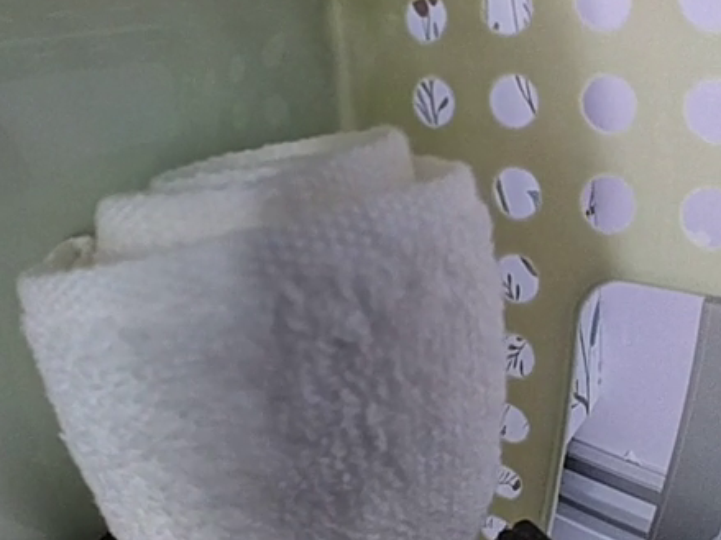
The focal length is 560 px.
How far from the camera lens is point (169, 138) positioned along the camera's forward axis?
0.262 feet

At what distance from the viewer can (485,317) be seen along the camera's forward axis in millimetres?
71

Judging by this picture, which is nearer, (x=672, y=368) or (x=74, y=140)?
(x=74, y=140)

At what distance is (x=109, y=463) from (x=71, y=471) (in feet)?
0.092

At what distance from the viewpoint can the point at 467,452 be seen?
0.073m

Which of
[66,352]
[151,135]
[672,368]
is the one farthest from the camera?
[672,368]

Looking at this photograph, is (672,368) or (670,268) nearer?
(670,268)

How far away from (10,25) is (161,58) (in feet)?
0.077

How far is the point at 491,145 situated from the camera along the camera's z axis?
8.6 centimetres

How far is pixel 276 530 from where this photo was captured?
0.061 m

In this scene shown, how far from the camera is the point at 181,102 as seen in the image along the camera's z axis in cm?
8.0

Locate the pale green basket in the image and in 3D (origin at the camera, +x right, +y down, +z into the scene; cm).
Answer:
(638, 94), at (3.8, -2.3, 6.7)

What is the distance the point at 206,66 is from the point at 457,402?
0.204ft

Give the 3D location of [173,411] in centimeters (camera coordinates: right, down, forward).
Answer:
(-2.0, 1.5, 5.6)

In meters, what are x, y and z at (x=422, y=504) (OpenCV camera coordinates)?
(0.009, 0.031, 0.070)

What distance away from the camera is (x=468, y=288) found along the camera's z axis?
0.068 m

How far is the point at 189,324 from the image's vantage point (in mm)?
54

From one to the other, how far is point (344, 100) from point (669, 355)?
0.184m

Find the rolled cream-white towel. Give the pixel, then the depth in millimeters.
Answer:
[276, 356], 57 millimeters
